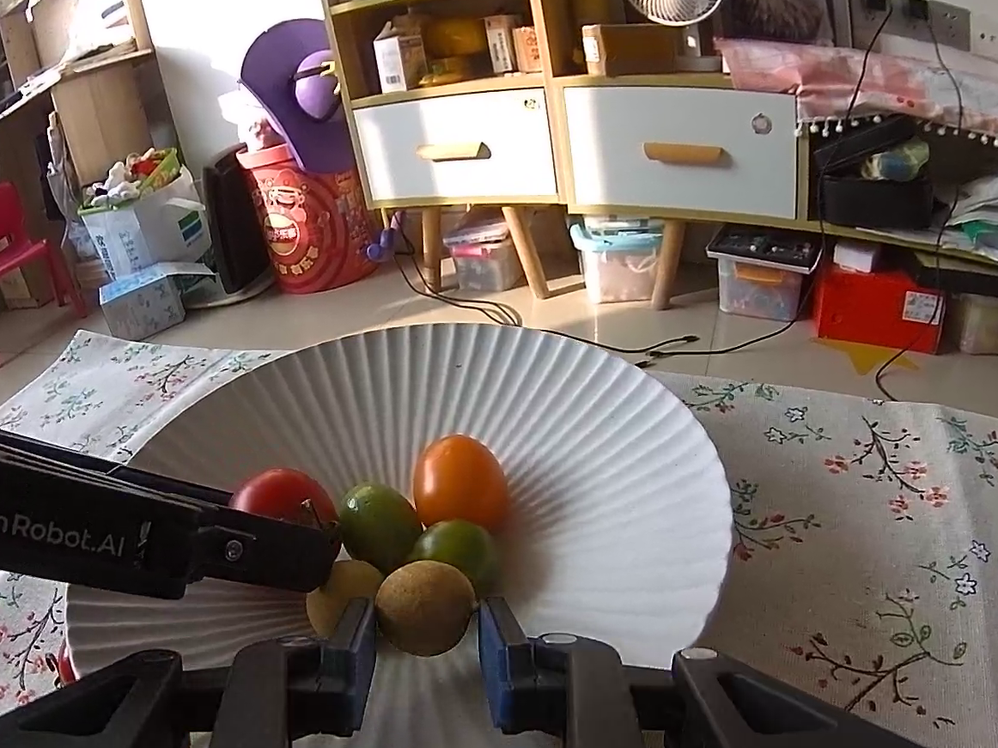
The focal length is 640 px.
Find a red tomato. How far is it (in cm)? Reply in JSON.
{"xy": [281, 493], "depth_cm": 18.7}
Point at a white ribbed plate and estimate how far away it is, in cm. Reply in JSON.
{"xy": [603, 440], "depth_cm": 21.1}
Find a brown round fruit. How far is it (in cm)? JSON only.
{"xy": [427, 607], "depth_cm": 13.5}
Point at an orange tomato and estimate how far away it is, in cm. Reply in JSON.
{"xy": [459, 483], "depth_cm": 20.1}
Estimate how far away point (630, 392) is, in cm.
21.4
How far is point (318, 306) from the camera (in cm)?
127.0
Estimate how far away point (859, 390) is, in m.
0.750
